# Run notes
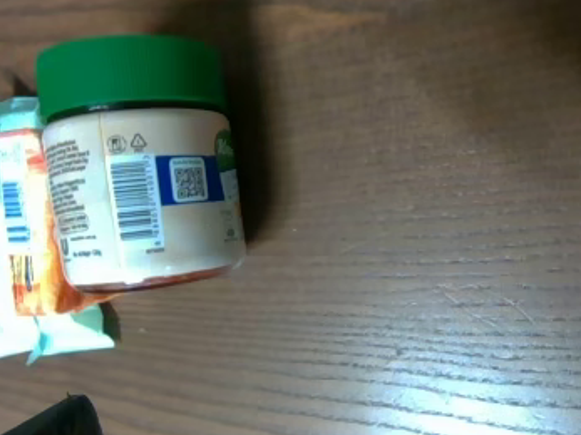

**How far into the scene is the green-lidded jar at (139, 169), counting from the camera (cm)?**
18.8cm.

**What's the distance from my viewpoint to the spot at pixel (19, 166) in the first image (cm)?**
Depth: 22.5cm.

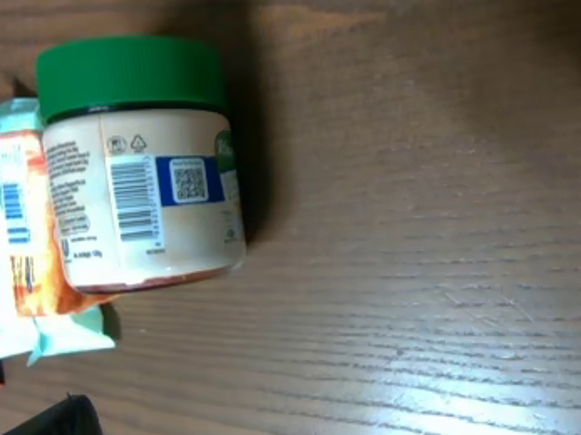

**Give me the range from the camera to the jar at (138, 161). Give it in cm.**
Around 18.8cm.

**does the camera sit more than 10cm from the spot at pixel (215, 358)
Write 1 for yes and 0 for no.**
1

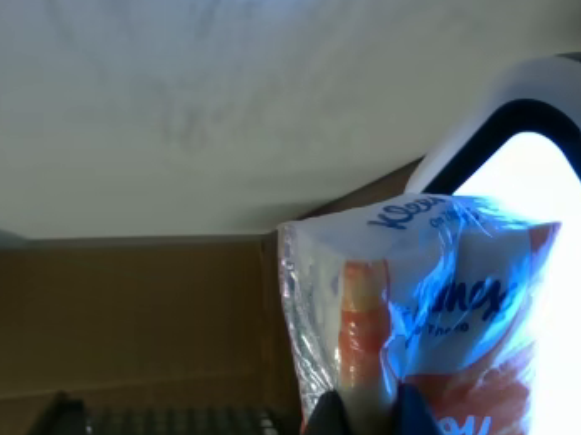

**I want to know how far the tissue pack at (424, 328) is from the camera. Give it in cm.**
Estimated at 8.8cm.

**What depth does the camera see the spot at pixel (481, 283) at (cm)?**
Roughly 9.0cm.

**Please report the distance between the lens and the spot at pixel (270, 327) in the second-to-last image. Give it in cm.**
That's 23.8cm.

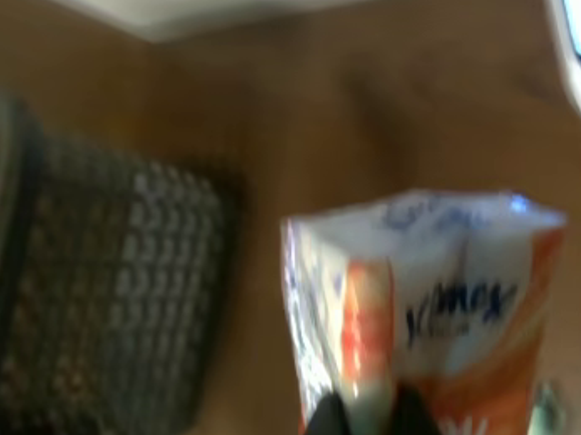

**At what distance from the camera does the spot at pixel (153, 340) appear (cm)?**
Around 59.7cm.

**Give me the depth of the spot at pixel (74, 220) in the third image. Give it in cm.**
Depth: 60.9cm.

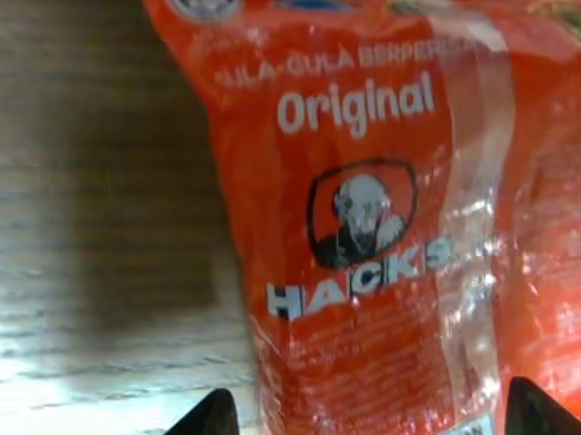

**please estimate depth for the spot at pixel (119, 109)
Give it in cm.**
11.2cm or so.

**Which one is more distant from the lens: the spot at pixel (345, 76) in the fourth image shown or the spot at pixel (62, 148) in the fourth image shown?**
Farther: the spot at pixel (345, 76) in the fourth image shown

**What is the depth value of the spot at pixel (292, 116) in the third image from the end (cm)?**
That's 26.6cm.

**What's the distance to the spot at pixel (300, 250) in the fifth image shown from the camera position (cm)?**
The spot at pixel (300, 250) in the fifth image shown sits about 8.4cm away.

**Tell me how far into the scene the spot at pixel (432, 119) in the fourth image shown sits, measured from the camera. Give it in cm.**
Looks like 50.4cm.

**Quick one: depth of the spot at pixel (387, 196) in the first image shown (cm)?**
It's roughly 20.7cm from the lens.

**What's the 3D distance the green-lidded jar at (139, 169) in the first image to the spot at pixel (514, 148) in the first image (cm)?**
Roughly 12.8cm.

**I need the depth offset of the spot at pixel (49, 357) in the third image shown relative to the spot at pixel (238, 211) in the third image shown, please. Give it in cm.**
The spot at pixel (49, 357) in the third image shown is 19.9cm farther back.

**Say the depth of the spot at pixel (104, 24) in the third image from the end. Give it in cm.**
Estimated at 17.1cm.

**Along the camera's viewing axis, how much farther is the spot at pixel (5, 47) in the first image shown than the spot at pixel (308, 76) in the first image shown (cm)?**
Depth difference is 8.1cm.

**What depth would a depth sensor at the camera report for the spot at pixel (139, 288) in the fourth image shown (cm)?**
Approximately 57.4cm.

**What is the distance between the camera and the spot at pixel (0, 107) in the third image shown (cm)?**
About 23.8cm from the camera.

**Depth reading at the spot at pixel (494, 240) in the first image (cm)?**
Depth: 18.9cm.

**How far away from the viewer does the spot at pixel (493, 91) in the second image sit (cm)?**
Roughly 18.5cm.

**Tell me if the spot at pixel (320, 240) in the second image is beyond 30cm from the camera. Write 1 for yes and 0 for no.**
0

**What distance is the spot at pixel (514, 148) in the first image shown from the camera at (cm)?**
Somewhere near 18.3cm.

